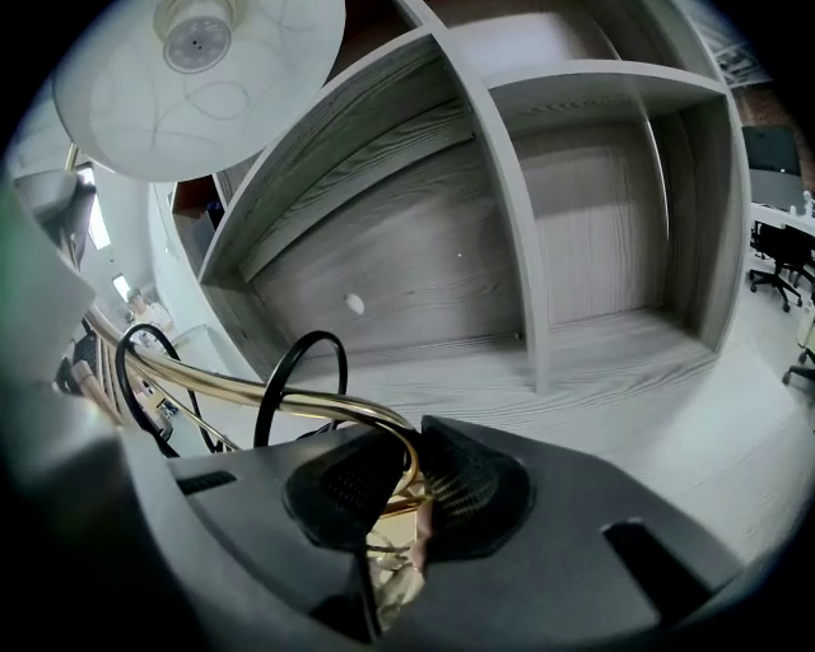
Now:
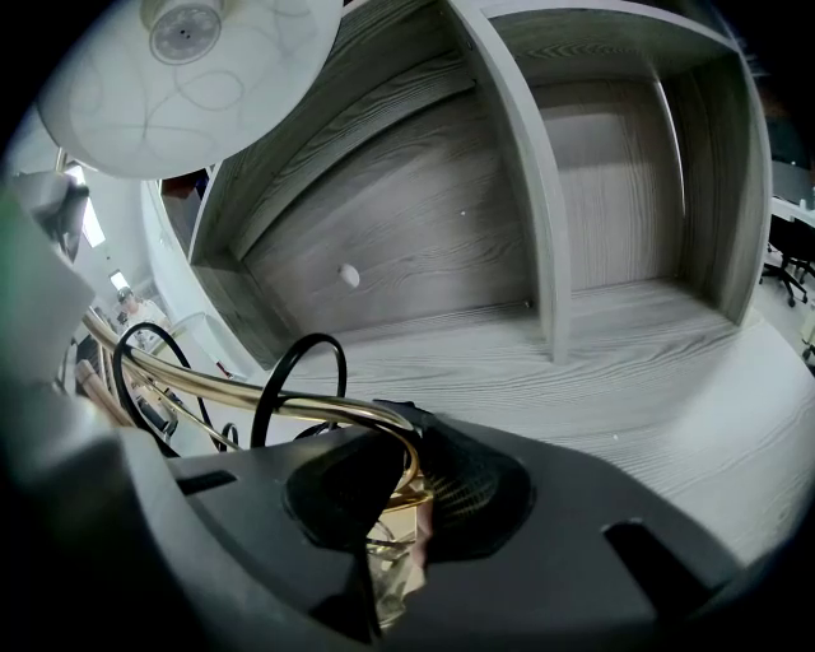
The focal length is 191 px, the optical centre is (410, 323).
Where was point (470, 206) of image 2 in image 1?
[467, 248]
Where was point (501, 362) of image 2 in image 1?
[490, 391]
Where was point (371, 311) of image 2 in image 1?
[373, 337]
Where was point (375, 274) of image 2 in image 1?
[378, 304]
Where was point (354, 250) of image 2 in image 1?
[359, 281]
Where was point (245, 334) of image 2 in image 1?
[250, 352]
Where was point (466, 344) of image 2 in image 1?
[460, 373]
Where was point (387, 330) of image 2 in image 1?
[388, 356]
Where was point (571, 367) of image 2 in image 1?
[551, 397]
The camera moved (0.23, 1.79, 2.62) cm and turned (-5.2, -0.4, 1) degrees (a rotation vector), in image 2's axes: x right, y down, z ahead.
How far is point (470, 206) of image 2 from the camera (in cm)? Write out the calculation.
In image 1: (467, 248)
Lens distortion: too large to triangulate
Depth ≈ 20.4 cm
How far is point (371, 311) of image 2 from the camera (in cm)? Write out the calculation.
In image 1: (373, 337)
Lens distortion: small
Corrected for the turn = (373, 337) rotated by (5.2, 0.4, -1) degrees = (375, 320)
Disparity in y = 320 - 311 = 9 px, too small to triangulate
Depth ≈ 35.7 cm
